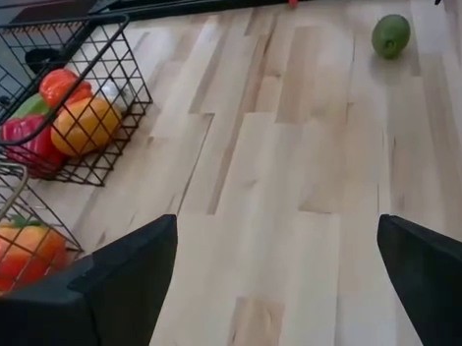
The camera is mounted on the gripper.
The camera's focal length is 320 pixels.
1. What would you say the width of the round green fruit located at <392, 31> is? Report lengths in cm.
Approximately 4.4 cm.
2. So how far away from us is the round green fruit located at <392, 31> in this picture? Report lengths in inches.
Approximately 15.9 in.
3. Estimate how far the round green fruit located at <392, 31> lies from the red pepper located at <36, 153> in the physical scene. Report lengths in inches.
Approximately 19.0 in.
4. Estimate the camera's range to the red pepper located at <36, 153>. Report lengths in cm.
Approximately 40.7 cm.
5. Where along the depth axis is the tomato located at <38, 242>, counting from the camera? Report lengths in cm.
Approximately 30.3 cm.
